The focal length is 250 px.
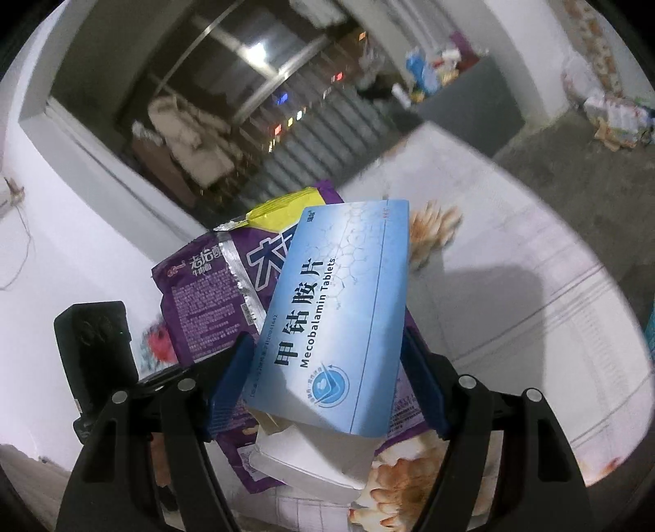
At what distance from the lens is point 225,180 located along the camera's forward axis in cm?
228.1

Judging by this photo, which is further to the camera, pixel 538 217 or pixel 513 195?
pixel 513 195

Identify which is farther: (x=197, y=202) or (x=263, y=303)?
(x=197, y=202)

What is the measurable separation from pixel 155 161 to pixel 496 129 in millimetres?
2310

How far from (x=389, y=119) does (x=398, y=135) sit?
332mm

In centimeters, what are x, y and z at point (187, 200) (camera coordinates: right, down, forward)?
(-110.1, -55.9, 173.4)

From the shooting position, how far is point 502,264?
189 millimetres

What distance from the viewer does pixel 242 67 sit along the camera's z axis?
1.719 m

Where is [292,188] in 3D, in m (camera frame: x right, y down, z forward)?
(-0.341, -0.833, 2.454)

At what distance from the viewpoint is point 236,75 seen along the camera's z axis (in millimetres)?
1764

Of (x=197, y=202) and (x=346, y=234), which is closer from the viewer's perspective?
(x=346, y=234)

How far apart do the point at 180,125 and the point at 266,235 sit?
1.872 metres

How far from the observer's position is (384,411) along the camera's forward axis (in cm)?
8.6

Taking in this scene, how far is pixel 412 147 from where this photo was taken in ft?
1.380

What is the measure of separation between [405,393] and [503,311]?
11.1cm

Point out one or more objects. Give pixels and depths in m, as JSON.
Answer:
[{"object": "blue Mecobalamin tablet box", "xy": [340, 311], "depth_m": 0.117}, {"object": "purple wrapper", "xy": [209, 299], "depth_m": 0.177}]

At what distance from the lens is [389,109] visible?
992 mm

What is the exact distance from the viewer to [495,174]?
249mm
